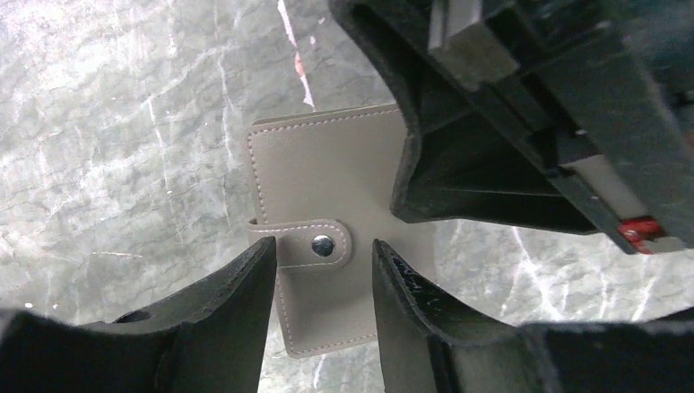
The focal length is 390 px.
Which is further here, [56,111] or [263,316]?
[56,111]

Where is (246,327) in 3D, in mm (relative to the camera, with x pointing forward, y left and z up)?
(102, 27, -35)

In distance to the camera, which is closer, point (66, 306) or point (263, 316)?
point (263, 316)

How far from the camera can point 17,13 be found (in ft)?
0.491

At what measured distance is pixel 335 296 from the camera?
16.8 cm

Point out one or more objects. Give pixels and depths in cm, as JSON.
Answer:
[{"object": "round metal snap", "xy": [323, 245], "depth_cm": 16.1}]

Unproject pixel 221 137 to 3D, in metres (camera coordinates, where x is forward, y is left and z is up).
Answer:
(0.170, 0.055, 0.026)

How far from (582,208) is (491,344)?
2.29 inches

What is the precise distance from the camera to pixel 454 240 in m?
0.195

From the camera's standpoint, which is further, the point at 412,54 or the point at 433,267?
the point at 433,267

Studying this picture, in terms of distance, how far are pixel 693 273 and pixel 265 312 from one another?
0.243 m

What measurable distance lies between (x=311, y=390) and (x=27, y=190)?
6.39 inches

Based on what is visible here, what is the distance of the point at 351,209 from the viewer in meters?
0.161

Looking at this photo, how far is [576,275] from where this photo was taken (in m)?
0.210

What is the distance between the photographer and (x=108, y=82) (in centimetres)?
15.9

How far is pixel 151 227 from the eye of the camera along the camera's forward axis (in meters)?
0.172

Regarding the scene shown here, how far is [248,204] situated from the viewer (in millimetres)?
177
